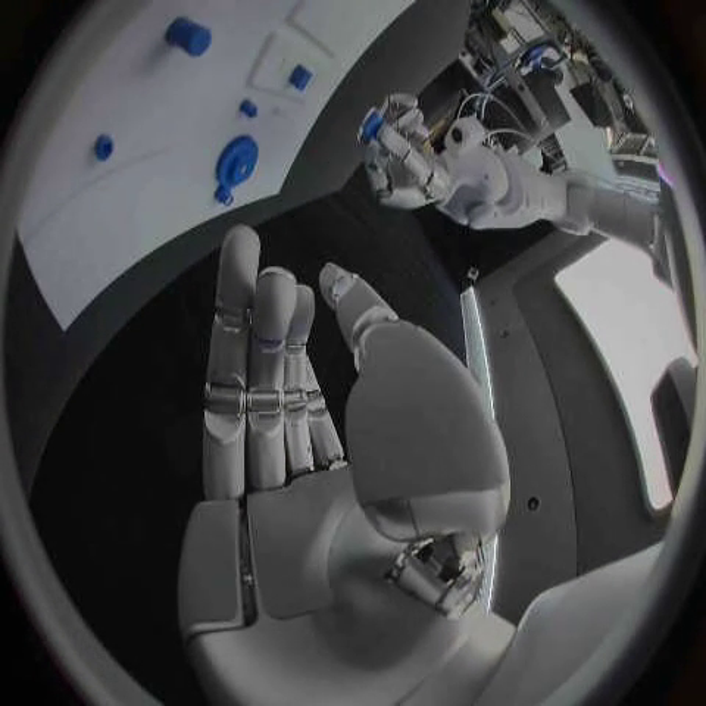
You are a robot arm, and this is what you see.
1. Estimate the distance between the camera and the surface at (275, 147). [metres]
0.22 m.
2. Given 0.3 m, is the surface at (331, 152) nearer the camera than that? Return a boolean.
False
3. So how far away from us is the surface at (450, 246) in this picture (metres)?
2.12 m, roughly.
4. Looking at this photo, would you say the surface at (480, 274) is nearer to the camera than the surface at (327, 253)? Return a boolean.
False
5. How far off is the surface at (409, 264) from whoever took this picture (metres)?
Roughly 1.46 m from the viewpoint.
6. Can you tell if the surface at (487, 347) is more than 4.2 m away from the camera? Return a boolean.
False
